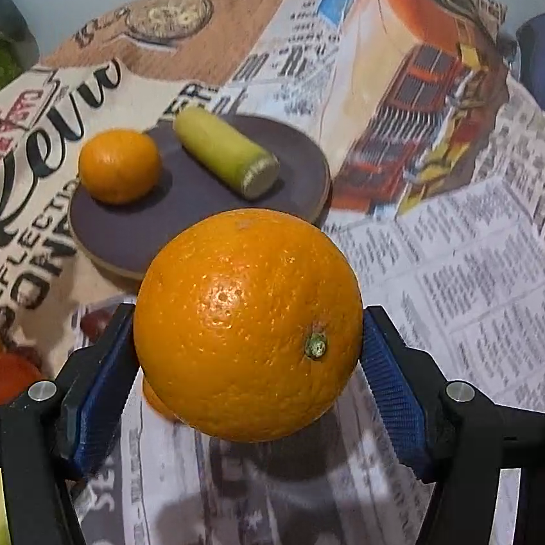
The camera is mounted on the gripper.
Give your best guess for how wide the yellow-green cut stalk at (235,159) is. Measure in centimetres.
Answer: 3.6 centimetres
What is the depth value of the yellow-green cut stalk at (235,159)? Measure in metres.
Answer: 0.273 metres
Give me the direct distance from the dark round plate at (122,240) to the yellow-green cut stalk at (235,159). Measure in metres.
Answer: 0.097 metres
